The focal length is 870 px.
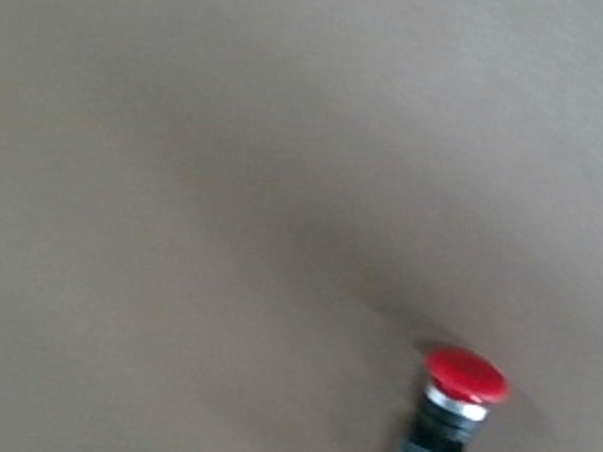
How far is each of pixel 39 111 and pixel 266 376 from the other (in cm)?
16.6

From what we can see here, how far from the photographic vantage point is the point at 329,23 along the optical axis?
399 millimetres

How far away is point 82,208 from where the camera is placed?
1.417 feet

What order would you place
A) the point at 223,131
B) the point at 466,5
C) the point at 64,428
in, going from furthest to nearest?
the point at 64,428
the point at 223,131
the point at 466,5

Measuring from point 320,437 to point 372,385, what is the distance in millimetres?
38

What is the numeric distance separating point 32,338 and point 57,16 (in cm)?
15.7

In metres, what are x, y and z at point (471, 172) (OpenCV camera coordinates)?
(0.078, -0.024, 0.395)

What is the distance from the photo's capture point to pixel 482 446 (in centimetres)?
41.1

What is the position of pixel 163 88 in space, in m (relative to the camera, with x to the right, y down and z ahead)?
(-0.063, -0.063, 0.417)

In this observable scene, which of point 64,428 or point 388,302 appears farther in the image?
point 64,428

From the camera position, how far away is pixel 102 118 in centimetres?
42.4

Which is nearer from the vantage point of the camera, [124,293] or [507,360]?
[507,360]

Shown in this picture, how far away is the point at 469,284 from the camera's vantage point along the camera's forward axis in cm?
40.2

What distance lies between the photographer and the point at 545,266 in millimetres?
394

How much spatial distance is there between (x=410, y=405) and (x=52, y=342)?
0.597ft

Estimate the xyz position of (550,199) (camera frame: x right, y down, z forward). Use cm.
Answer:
(11.3, -1.2, 39.0)

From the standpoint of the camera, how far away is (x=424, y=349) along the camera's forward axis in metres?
0.410

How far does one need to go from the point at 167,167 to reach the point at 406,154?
0.370 ft

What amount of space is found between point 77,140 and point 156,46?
5.9 centimetres

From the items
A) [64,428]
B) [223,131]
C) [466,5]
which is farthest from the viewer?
[64,428]

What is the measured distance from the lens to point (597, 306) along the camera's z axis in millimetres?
392

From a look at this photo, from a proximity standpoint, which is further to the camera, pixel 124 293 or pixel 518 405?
pixel 124 293

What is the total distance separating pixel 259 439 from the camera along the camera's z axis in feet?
1.415
